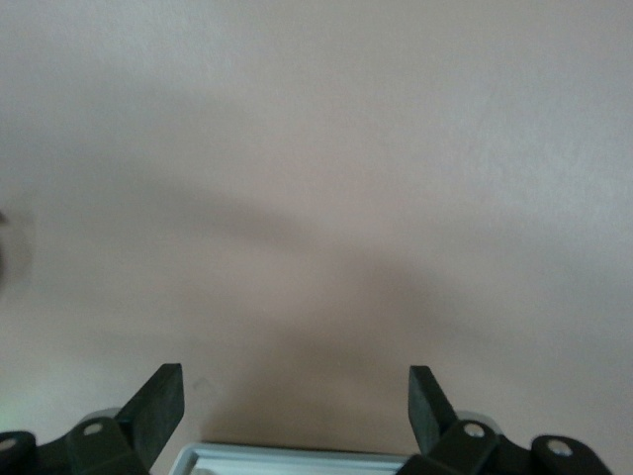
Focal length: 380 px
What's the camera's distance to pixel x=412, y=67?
approx. 0.316 m
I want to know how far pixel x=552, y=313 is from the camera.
approx. 0.367 m
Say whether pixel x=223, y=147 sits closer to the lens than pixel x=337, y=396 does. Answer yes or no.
yes
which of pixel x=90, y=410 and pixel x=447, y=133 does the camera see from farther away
pixel x=90, y=410
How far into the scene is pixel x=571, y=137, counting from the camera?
approx. 0.322 m
